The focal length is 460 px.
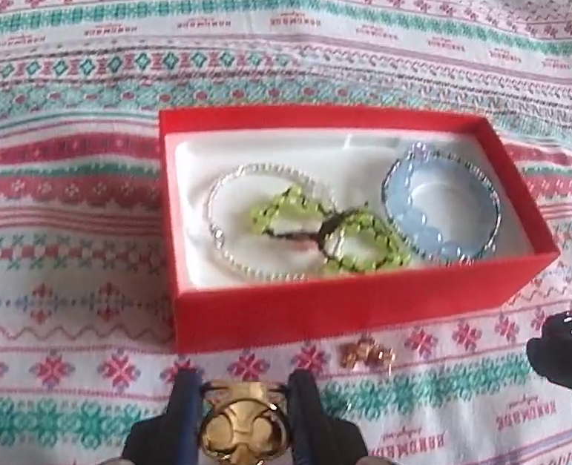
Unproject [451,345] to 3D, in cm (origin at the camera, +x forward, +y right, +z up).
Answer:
(21.6, 8.5, -5.5)

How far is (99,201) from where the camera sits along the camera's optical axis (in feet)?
0.72

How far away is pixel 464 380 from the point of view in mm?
205

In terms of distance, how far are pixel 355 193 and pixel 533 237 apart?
0.10 metres

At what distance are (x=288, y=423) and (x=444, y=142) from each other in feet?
0.60

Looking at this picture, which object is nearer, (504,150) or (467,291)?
(467,291)

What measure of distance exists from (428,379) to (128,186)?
0.18 meters

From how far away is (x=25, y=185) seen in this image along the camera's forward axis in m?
0.21

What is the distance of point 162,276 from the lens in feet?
0.68

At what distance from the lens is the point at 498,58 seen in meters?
0.39

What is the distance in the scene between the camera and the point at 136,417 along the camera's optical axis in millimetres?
163

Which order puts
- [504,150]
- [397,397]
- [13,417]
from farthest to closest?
[504,150]
[397,397]
[13,417]

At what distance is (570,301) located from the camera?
0.799 ft

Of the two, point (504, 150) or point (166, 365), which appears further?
point (504, 150)

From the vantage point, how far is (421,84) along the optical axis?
13.17 inches

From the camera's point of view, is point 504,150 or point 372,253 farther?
point 504,150

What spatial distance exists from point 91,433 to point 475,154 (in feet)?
0.77

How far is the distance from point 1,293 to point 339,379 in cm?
15.5

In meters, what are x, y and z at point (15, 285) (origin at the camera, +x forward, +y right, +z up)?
(0.174, -0.118, -0.022)

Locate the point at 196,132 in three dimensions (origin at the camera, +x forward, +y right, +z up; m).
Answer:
(0.205, -0.041, 0.047)

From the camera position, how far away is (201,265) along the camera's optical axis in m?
0.17

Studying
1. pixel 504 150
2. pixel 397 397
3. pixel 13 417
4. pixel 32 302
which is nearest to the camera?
pixel 13 417

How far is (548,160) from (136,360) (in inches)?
12.25
